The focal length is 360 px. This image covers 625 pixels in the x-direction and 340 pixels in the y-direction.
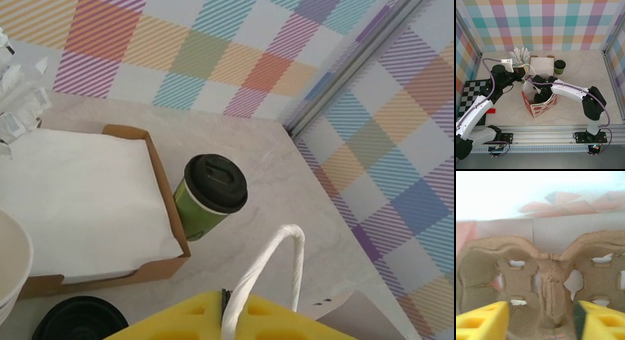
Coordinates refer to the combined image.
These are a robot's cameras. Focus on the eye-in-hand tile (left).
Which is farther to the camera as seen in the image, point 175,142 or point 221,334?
point 175,142

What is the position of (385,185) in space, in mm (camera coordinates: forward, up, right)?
(795, -35, 352)

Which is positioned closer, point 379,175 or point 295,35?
point 295,35

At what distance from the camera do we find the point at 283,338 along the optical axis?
0.071 m

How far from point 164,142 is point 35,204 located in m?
0.278

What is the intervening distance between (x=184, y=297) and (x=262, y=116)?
529mm

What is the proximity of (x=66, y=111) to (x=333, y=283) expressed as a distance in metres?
0.524

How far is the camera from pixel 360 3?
0.704 m

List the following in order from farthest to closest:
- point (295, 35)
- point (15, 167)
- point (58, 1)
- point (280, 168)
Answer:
1. point (280, 168)
2. point (295, 35)
3. point (58, 1)
4. point (15, 167)

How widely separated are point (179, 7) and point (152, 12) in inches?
1.63

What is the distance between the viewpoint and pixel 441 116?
0.714 metres

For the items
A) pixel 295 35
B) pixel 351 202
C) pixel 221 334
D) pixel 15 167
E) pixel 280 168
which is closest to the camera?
pixel 221 334

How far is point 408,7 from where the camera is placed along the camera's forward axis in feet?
2.407

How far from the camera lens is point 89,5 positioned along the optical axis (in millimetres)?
479

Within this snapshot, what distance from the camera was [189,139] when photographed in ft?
2.198

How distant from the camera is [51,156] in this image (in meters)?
0.428

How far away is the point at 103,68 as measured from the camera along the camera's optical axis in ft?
1.858

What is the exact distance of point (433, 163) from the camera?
72.3cm

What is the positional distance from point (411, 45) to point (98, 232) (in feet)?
2.375

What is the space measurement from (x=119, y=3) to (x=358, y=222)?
673 millimetres

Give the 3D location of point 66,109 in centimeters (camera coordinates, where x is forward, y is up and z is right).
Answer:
(55.0, 9.3, -24.7)

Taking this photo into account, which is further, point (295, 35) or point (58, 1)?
point (295, 35)

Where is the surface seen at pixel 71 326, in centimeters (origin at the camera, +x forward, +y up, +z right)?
(33.6, -15.0, -14.9)
